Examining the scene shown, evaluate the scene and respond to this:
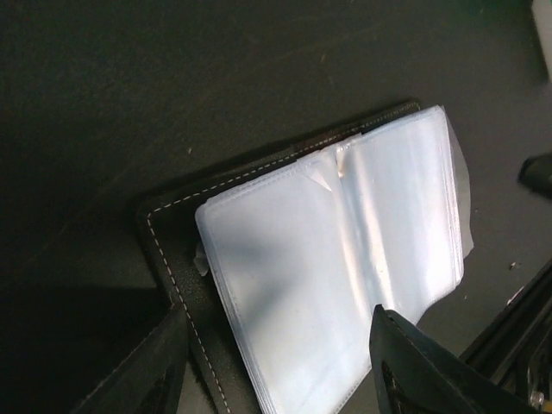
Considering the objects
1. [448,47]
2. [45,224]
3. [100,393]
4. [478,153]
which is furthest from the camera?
[478,153]

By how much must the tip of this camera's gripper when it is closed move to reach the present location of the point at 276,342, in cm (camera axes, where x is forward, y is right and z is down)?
(1.3, -0.1, 1.0)

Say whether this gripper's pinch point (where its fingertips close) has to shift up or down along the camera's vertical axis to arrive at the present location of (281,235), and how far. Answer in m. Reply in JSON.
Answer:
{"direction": "up", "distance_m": 0.025}

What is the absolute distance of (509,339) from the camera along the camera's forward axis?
0.296 metres

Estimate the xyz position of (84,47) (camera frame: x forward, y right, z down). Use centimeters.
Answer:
(8.1, -4.7, -4.0)

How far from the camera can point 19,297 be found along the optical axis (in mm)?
74

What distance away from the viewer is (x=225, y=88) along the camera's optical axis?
107 mm

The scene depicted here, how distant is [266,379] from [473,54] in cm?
24.5

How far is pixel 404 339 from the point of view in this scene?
7.2cm

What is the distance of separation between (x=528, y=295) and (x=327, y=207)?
0.323 metres

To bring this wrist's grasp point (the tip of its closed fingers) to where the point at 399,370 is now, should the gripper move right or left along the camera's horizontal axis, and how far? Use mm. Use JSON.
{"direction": "right", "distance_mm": 26}

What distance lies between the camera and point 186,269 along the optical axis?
3.84 inches

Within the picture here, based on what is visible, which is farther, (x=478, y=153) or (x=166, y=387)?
(x=478, y=153)

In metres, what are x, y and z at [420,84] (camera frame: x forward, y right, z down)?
(0.184, 0.078, -0.069)

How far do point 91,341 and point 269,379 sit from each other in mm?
54

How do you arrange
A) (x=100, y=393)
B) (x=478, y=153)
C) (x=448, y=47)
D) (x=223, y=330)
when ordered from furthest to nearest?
(x=478, y=153) → (x=448, y=47) → (x=223, y=330) → (x=100, y=393)

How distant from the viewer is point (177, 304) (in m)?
0.093

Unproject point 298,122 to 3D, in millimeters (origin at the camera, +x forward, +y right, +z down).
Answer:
(127, 8, -32)

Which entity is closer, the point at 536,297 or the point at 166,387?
the point at 166,387

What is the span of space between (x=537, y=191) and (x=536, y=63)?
0.728 feet

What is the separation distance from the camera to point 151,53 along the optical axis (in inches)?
3.61

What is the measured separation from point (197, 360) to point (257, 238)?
0.040m

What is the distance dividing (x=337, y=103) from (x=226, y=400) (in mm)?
117

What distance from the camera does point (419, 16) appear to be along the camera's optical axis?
0.182 meters

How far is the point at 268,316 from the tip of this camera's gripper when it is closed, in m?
0.011

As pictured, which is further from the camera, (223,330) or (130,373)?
(223,330)

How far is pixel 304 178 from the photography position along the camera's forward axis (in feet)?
0.380
